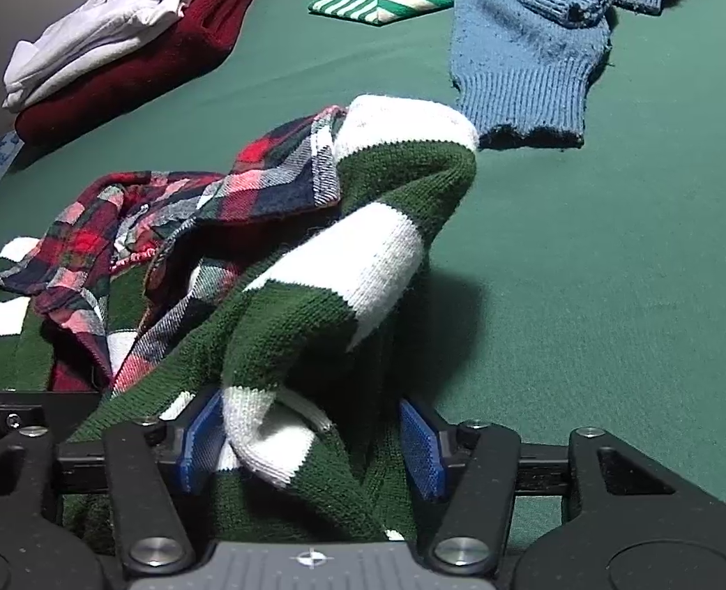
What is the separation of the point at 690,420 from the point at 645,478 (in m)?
0.082

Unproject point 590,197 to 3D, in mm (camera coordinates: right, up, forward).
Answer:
(92, 38, 193)

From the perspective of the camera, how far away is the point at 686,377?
14.2 cm

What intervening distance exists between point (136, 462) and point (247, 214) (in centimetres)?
9.9

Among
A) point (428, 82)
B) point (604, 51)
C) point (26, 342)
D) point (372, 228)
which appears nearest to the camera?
point (372, 228)

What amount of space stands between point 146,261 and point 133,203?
0.230 feet

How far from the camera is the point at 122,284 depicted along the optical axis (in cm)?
19.9

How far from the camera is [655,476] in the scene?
0.237ft

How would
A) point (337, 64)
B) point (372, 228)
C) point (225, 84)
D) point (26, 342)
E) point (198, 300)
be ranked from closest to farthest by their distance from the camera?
point (372, 228) → point (198, 300) → point (26, 342) → point (337, 64) → point (225, 84)

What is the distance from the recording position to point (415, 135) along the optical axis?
13.1 cm

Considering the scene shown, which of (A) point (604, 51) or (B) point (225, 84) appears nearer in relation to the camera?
(A) point (604, 51)

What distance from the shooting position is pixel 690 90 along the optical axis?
20.0 cm

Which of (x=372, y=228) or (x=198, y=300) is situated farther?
(x=198, y=300)

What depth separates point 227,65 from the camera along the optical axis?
395 millimetres

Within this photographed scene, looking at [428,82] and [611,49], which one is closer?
[611,49]

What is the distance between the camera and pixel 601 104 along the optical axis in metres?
0.216

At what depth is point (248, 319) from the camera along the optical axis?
0.115 m

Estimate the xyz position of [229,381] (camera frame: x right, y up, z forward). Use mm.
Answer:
(-29, -19, 111)

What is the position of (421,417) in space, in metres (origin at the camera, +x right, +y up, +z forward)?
(0.013, -0.026, 0.111)

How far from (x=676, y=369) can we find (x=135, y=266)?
206 mm

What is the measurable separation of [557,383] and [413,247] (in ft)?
0.249

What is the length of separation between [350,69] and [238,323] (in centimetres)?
24.8

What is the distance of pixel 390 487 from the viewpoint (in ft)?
0.446
